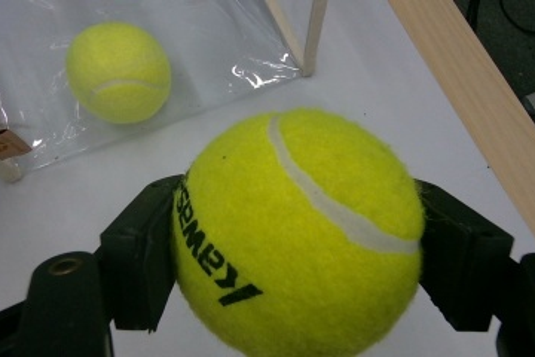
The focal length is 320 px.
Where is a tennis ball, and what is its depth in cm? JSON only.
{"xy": [299, 220], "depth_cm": 6.4}
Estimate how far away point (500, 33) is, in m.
1.196
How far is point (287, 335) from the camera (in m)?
0.063
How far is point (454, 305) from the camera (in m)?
0.073
